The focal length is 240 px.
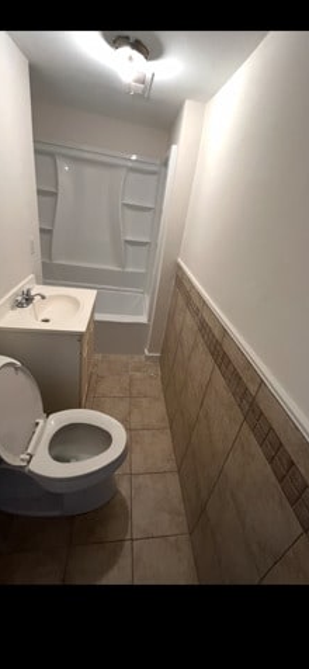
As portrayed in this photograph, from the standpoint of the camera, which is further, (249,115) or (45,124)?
(45,124)

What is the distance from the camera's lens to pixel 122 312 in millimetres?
2712

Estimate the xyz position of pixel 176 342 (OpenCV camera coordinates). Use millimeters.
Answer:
(157, 44, 1701)

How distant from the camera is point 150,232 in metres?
2.61

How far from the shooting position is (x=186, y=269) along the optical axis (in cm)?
159

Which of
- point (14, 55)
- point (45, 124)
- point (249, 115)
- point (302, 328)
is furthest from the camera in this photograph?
point (45, 124)

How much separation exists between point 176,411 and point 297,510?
3.24 ft

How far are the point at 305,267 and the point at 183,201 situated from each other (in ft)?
4.48

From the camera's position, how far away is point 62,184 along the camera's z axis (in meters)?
2.23

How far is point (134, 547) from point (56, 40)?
2.36 metres

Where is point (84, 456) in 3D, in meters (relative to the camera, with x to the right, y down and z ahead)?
(-0.34, 0.59, 1.27)

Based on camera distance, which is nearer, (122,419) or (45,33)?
(45,33)

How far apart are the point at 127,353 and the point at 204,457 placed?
52.9 inches

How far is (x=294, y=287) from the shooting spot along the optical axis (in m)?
0.60

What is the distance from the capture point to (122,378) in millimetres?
2033

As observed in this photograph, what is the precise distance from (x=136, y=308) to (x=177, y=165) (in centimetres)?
151

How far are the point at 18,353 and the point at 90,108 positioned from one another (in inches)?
78.2

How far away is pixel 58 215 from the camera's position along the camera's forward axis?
237cm

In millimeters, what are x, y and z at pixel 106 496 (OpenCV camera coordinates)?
(-230, 765, 1243)

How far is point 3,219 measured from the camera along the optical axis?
1.10m

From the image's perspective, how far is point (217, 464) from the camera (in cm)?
96

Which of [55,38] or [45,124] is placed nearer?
[55,38]

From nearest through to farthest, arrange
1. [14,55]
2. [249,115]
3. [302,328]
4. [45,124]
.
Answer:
[302,328]
[249,115]
[14,55]
[45,124]
